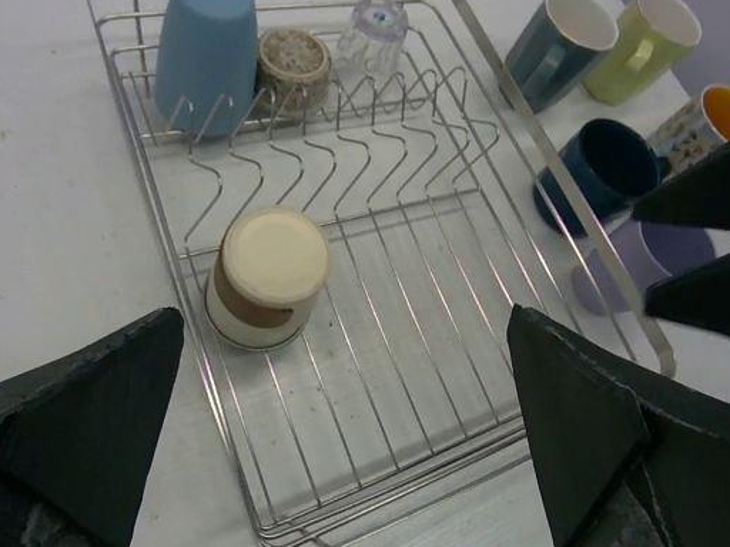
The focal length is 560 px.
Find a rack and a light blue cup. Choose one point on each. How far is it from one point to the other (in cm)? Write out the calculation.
Rack: at (364, 423), depth ≈ 41.3 cm
Light blue cup: at (208, 40), depth ≈ 37.4 cm
Difference in the image plane ≈ 29.0 cm
Depth difference = 41.3 − 37.4 = 3.9 cm
Distance = √(difference in the image plane² + depth difference²) = √(29.0² + 3.9²) = 29.3 cm
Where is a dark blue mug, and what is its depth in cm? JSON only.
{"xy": [610, 161], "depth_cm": 55.2}
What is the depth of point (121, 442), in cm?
11.5
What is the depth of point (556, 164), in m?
0.44
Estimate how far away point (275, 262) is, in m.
0.32
